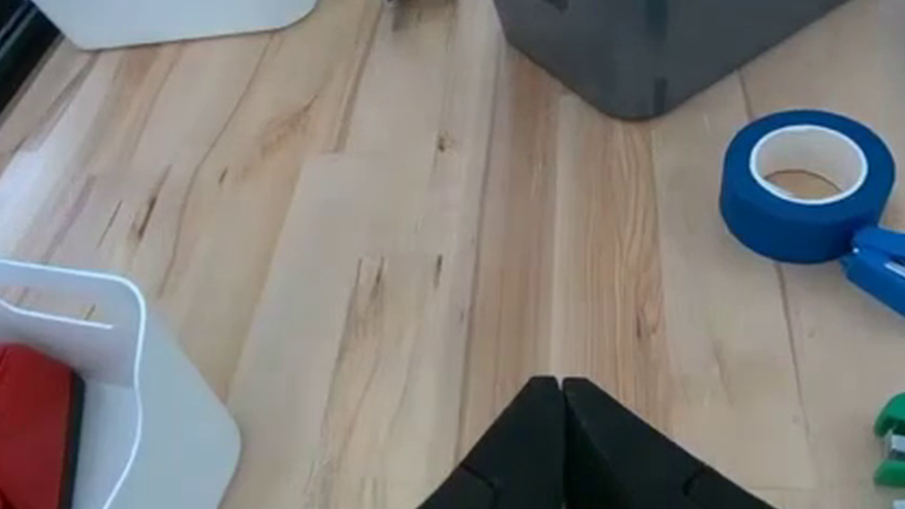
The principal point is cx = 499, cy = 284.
Find the tape roll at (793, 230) in the camera frame (x forward, y right, z down) and report its coordinates in inches. -> (10.3, 4.3, -0.8)
